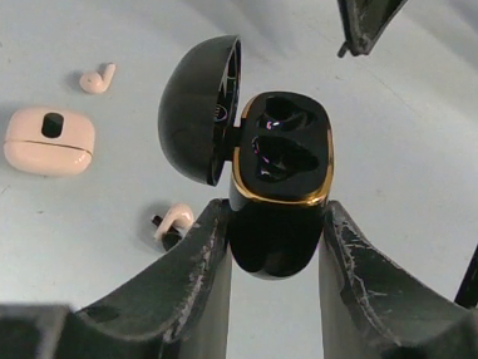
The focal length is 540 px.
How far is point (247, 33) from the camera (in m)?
0.468
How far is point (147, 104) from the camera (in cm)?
40.6
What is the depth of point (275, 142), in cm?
12.5
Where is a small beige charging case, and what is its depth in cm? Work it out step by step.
Location: (50, 133)
Edge pixels: (44, 175), (54, 109)
Size in the image = sqrt((54 - 44)^2 + (175 - 109)^2) = 67 px
True size: about 4.3 cm
Depth = focal length * true size / size in the image = 540 * 4.3 / 67 = 34.7 cm
